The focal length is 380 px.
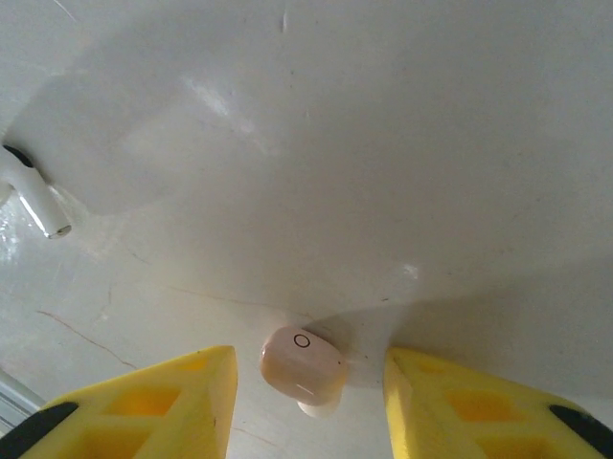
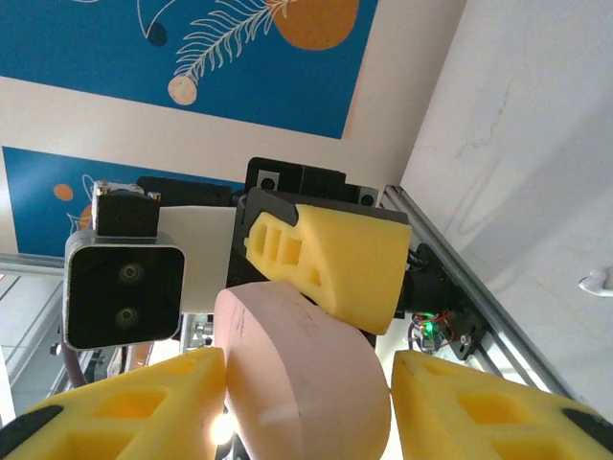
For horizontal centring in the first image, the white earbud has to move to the right.
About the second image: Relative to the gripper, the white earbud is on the right.
